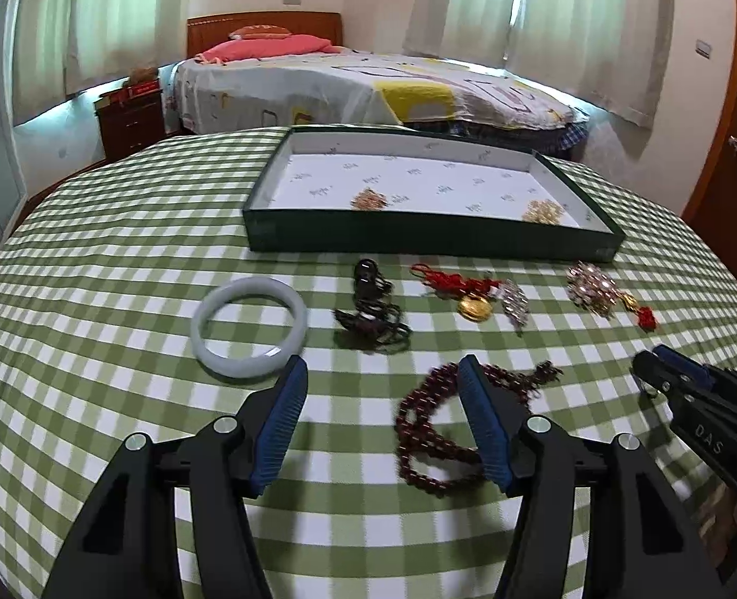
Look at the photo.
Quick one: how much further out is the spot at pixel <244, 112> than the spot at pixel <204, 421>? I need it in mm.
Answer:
~723 millimeters
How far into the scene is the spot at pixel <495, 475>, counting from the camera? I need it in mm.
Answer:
~71 millimeters
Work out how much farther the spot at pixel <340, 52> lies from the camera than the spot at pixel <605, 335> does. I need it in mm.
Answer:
~1655 millimeters
